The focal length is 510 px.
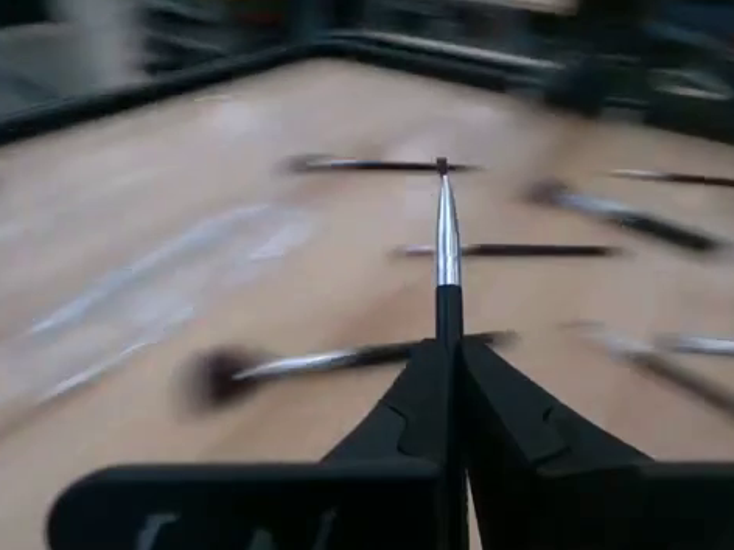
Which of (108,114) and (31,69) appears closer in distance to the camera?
(108,114)

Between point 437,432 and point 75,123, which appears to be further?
point 75,123

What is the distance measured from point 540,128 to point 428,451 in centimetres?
49.7

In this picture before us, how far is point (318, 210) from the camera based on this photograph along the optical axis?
363 millimetres

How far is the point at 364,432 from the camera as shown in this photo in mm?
67

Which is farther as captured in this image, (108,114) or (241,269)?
(108,114)

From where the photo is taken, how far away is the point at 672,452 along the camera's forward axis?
19.7 cm

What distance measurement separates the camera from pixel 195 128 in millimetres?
492

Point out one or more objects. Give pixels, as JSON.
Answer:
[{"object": "thin makeup brush", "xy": [445, 244]}]

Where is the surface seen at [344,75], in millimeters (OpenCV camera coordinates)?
(-27, -252, 642)

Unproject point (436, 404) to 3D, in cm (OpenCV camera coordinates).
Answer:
(1.0, 1.9, 7.4)

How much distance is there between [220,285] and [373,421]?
0.787 feet

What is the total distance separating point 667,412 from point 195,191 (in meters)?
0.336

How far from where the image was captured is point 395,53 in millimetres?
657

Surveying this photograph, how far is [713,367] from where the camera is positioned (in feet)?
0.767

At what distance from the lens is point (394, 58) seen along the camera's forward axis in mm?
652

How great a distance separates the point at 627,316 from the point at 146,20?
3299 mm

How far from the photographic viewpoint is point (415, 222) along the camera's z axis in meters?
0.348
